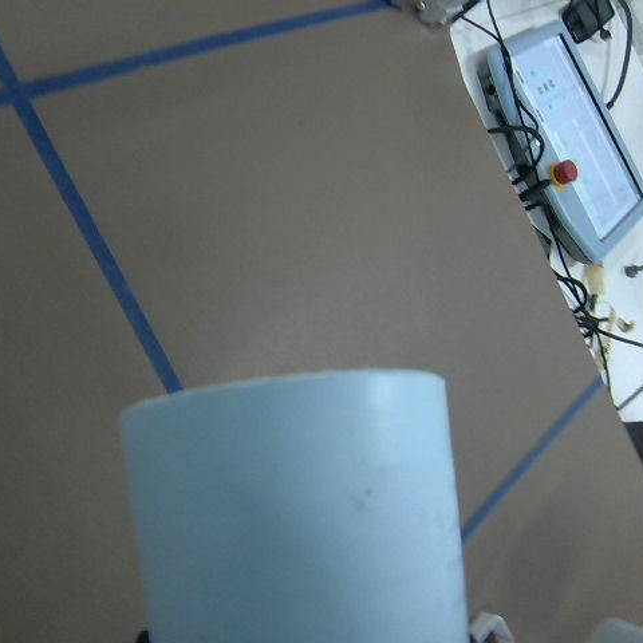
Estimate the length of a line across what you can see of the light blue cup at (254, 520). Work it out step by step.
True span ≈ 5.4 cm
Opposite edges: (137, 531), (456, 502)
Span in pixels = √((456 - 137)² + (531 - 502)²) = 320 px
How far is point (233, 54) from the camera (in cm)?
42.7
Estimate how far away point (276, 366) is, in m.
0.394
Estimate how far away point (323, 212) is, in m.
0.442
